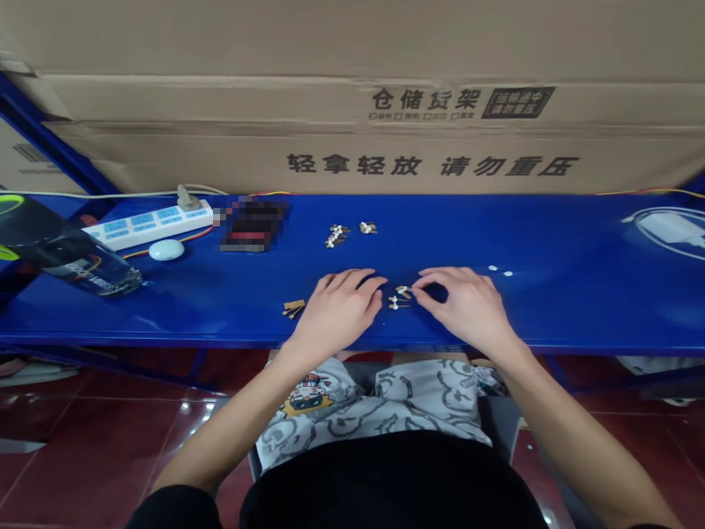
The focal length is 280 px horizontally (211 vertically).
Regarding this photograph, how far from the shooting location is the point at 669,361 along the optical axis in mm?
961

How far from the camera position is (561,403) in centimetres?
27.3

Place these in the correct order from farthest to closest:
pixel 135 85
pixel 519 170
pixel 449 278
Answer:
1. pixel 519 170
2. pixel 135 85
3. pixel 449 278

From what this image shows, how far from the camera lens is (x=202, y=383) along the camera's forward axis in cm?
91.5

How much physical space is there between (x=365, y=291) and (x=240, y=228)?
27.0 centimetres

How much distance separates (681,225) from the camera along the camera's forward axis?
1.529 ft

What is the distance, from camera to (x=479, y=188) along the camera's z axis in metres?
0.561

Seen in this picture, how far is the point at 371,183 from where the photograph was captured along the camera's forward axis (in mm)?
542

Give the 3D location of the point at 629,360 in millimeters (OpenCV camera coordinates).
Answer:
(1055, 486, 1055)

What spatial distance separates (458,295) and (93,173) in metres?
0.679

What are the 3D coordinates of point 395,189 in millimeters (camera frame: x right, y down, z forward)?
(84, -194, 560)

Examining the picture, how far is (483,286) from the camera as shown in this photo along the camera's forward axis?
0.318 metres

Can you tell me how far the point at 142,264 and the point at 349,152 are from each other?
41.6cm

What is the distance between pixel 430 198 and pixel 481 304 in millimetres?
382

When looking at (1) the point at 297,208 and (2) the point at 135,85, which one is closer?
(2) the point at 135,85

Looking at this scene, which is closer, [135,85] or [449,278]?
[449,278]

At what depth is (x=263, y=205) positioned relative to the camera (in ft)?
1.643

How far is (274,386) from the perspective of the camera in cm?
28.1

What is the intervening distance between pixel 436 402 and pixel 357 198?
20.86 inches

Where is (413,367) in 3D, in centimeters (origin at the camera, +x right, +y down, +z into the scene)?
(12.0, 26.7, 52.9)

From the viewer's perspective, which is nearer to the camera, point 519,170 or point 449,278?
point 449,278

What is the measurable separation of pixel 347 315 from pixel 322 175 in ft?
1.203

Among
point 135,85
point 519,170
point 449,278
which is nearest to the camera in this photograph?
point 449,278
